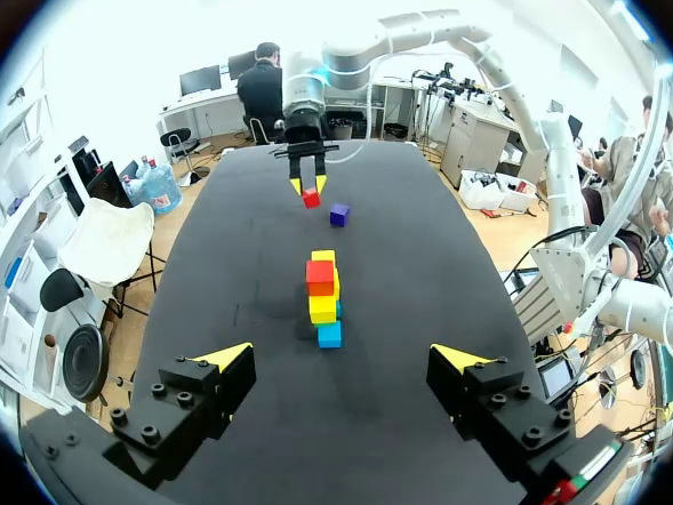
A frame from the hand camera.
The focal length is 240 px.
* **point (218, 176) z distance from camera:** 0.638 m.
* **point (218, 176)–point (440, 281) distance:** 0.654 m.
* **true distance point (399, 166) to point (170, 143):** 2.019 m.
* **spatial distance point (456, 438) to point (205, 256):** 0.536 m.
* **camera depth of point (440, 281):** 0.403 m.
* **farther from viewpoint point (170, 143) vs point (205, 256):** Point (170, 143).
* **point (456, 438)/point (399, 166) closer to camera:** Point (456, 438).
